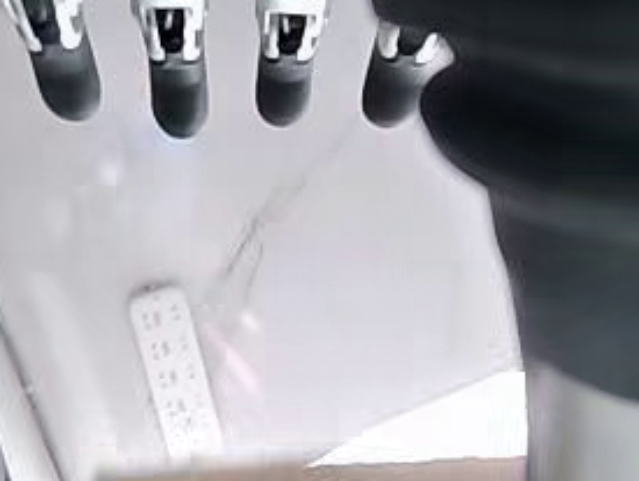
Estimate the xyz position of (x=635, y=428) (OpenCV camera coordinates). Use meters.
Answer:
(0.028, 0.017, 0.065)

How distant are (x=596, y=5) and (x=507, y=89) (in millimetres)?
11

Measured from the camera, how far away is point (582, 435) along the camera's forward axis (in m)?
0.069

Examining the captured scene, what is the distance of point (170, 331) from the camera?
82.5 centimetres

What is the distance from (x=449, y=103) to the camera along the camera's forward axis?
0.215ft

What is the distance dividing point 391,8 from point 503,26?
0.013 m

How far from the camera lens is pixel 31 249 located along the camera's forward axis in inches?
30.60

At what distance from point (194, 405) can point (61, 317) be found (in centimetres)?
18.7

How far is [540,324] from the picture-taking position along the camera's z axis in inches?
2.61

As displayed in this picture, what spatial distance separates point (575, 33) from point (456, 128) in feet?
0.050

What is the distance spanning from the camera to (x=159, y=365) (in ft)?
2.714

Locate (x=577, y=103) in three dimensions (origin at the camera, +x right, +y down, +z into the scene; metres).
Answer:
(0.019, -0.010, 0.055)

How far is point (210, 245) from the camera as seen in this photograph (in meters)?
0.846

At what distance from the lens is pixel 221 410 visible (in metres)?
0.884

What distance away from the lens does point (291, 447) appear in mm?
926

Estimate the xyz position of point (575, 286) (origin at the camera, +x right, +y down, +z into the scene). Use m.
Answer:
(0.021, 0.004, 0.061)
